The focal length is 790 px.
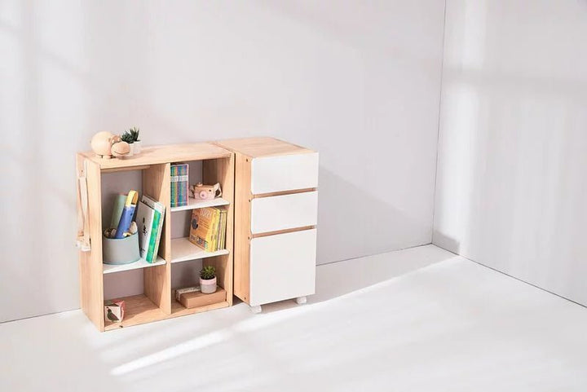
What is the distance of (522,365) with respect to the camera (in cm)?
320

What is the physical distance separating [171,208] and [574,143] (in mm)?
1930

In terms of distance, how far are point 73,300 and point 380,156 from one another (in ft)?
5.94

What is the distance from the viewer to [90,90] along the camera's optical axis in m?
3.46

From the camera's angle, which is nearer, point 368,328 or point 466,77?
point 368,328

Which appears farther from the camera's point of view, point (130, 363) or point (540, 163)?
point (540, 163)

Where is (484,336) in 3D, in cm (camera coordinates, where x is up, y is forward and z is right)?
(-62, 347, 84)

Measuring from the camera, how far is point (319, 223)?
14.0 feet

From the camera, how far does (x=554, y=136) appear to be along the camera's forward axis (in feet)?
12.8

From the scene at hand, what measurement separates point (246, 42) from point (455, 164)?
1.44 meters

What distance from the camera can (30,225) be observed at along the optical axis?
136 inches

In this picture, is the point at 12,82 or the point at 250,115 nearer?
the point at 12,82

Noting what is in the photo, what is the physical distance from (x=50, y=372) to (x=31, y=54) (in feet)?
4.27

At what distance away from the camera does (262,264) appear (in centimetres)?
359

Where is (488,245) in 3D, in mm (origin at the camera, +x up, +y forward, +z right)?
(-271, 4324, 1064)

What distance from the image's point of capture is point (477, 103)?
4.30 meters

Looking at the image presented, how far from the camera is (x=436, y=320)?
3629 mm

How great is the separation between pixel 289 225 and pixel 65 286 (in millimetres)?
1047

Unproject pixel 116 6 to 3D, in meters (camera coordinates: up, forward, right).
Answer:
(0.82, 3.44, -0.77)

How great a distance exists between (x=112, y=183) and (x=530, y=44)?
2.15 metres

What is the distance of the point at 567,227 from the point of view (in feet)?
12.7
